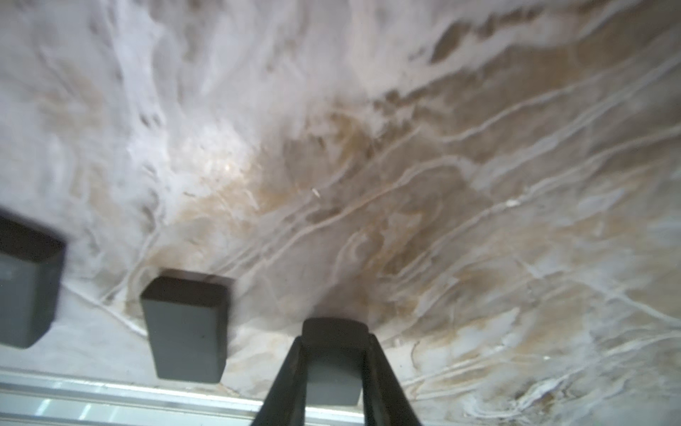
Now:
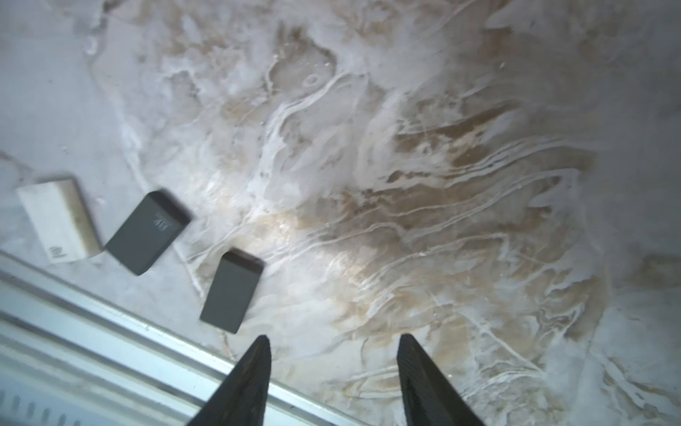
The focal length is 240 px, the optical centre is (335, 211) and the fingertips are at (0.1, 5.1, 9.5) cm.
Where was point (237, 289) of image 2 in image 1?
[191, 333]
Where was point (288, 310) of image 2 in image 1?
[289, 332]
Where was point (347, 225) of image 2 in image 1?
[355, 183]
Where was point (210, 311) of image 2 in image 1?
[167, 366]
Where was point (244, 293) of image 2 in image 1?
[206, 336]
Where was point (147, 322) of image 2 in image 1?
[101, 381]
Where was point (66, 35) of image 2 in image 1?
out of view
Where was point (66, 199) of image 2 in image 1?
out of view
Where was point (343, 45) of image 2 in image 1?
out of view
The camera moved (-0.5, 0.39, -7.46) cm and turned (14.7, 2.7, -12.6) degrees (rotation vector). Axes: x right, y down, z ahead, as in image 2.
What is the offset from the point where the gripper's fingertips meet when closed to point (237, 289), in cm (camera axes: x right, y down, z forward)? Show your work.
Same point in image 1: (191, 333)
Lens distortion: small
Without the rotation = (191, 333) rotated by (-14.7, -2.7, 12.6) degrees = (112, 384)
Shift in x = 112 - 237 = -125 px
Pixels from centre = 112 - 335 = -223 px
Depth = (focal length * move right - pixels from centre * move ahead) / shift = (240 * (-0.5) - (-223) * (-7.46)) / (-125) = (-120 - 1663.58) / (-125) = -1783.58 / (-125) = 14.3 cm
Right of the camera ~ -5.8 cm
Down from the camera ~ 4.3 cm
Offset = (right, down, depth) - fingertips = (-5.8, 4.3, 14.3) - (0.1, 5.1, 9.5) = (-5.9, -0.8, 4.8) cm
Would the fingertips close on that exact spot? no
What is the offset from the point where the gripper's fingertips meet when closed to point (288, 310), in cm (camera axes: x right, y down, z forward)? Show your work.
Same point in image 1: (289, 332)
Lens distortion: small
Without the rotation = (289, 332) rotated by (-14.7, -2.7, 12.6) degrees = (229, 407)
Shift in y = 407 - 310 = 97 px
Pixels from centre = 407 - 211 = 196 px
Depth = (focal length * move down - pixels from centre * move ahead) / shift = (240 * 0.39 - 196 * (-7.46)) / 97 = (93.6 - (-1462.16)) / 97 = 1555.76 / 97 = 16.0 cm
Right of the camera ~ -3.1 cm
Down from the camera ~ 6.2 cm
Offset = (right, down, depth) - fingertips = (-3.1, 6.2, 16.0) - (0.1, 5.1, 9.5) = (-3.2, 1.1, 6.5) cm
Would the fingertips close on that exact spot? no
